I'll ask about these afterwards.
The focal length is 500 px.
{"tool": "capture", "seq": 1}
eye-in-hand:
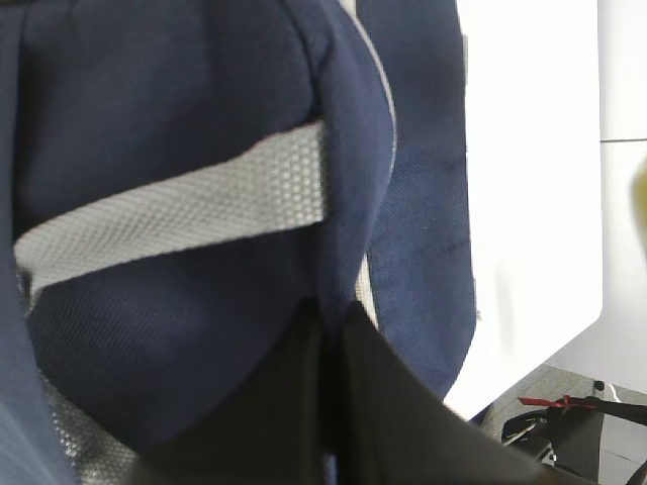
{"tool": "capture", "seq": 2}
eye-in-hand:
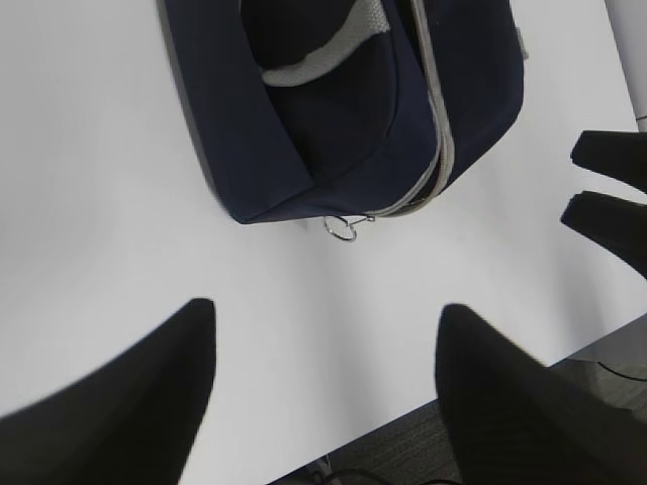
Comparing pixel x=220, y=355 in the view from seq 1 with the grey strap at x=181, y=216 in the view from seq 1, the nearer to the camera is the grey strap at x=181, y=216 in the view from seq 1.
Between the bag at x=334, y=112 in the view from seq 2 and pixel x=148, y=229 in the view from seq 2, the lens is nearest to the bag at x=334, y=112 in the view from seq 2.
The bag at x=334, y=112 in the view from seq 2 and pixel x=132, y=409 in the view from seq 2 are 211 millimeters apart.
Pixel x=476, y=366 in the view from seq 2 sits 96 millimeters from the camera.
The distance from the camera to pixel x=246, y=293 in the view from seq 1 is 135 millimeters.
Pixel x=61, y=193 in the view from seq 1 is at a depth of 122 millimeters.
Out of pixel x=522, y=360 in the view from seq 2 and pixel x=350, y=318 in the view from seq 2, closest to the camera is pixel x=522, y=360 in the view from seq 2.
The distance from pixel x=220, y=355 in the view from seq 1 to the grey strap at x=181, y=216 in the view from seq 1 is 48 millimeters.
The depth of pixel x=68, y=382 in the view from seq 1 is 134 millimeters.
